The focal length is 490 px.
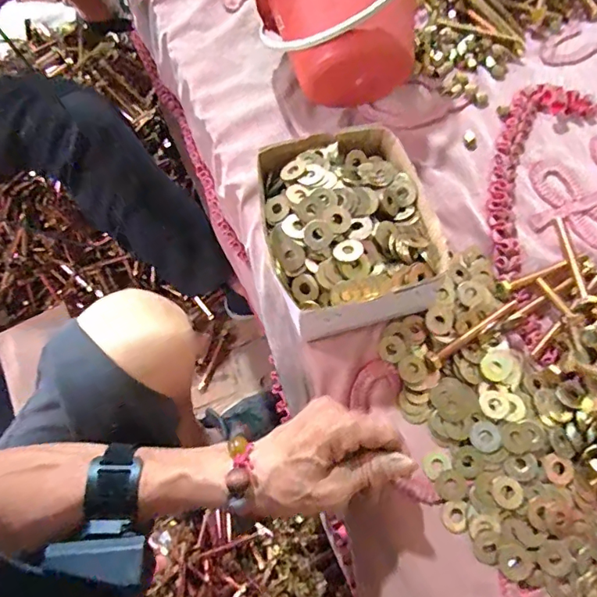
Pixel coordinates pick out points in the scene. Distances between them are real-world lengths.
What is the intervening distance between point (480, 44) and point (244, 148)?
1.031ft

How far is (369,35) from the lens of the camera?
18.05 inches

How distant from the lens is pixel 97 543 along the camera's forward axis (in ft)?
1.104

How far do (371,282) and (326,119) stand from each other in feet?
0.814

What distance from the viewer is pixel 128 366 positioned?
1.283 ft

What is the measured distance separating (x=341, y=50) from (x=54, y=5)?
122.5cm

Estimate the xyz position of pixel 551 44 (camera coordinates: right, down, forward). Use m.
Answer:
(0.314, -0.316, 0.606)

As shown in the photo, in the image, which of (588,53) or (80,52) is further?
(80,52)

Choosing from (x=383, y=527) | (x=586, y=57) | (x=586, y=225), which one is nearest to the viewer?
(x=383, y=527)

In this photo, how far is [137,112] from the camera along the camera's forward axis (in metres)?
0.912

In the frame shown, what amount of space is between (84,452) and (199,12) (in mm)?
536

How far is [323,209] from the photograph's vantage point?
416 mm

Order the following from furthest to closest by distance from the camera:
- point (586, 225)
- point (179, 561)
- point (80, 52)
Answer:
point (80, 52), point (179, 561), point (586, 225)

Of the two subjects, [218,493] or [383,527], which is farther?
[383,527]

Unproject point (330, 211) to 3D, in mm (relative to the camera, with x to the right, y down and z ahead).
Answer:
(27, -74, 417)

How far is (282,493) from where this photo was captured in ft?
1.130

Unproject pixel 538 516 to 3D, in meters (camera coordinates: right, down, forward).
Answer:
(0.191, 0.173, 0.389)

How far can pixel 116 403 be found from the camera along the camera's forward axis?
397 mm

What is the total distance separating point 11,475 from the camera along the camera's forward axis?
0.340 m

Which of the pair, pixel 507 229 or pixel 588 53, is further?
pixel 588 53

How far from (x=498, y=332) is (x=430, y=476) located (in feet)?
0.483

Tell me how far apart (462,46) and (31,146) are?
1.887 feet

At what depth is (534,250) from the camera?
487 millimetres
